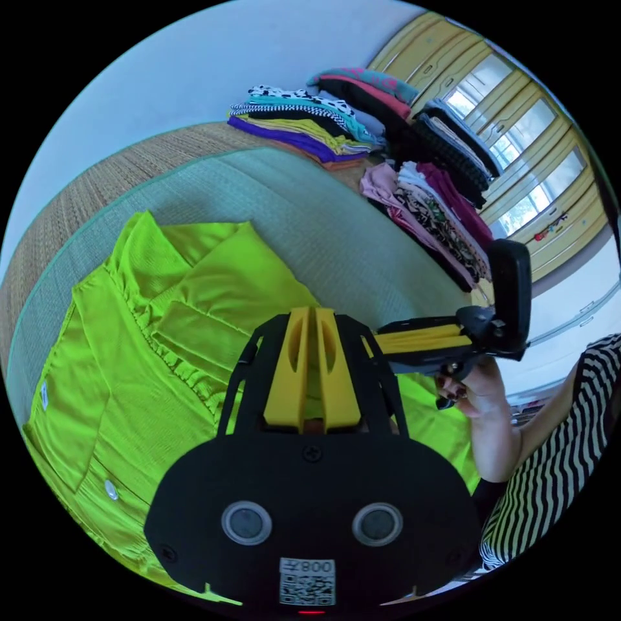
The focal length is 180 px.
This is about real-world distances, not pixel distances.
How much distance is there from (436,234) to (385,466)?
1.986ft

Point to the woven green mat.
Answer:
(310, 213)

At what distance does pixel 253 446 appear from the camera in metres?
0.05

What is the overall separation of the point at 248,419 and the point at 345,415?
0.04 meters

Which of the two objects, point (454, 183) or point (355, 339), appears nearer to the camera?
point (355, 339)

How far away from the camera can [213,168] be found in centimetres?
22.7

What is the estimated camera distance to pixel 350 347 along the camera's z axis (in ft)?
0.30

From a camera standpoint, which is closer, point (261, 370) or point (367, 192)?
point (261, 370)

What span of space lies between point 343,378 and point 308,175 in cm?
43.5

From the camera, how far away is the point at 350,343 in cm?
9.4

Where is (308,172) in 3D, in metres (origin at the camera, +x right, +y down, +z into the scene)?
(-0.009, -0.335, 0.350)

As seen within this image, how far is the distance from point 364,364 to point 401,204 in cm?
52.4

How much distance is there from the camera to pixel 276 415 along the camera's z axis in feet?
0.20

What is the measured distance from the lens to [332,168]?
425 mm

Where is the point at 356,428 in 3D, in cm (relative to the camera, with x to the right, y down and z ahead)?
(1.7, 4.3, 6.1)

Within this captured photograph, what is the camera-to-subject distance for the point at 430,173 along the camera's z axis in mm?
342

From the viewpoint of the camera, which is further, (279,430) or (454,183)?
(454,183)

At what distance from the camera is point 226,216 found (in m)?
0.20
